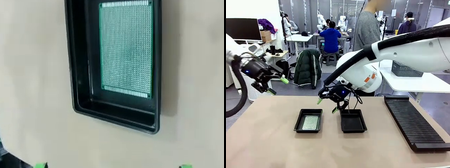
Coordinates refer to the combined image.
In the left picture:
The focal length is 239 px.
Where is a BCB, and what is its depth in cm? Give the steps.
Location: (126, 48)
Endpoints: (126, 0), (126, 94)
Apparent size = 94 − 0 = 94 px
Real size ≈ 11.9 cm
Distance = focal length × real size ÷ apparent size = 239 × 11.9 ÷ 94 = 30.3 cm
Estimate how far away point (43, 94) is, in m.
0.425
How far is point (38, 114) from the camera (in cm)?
45.3
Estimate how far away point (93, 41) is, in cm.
31.9
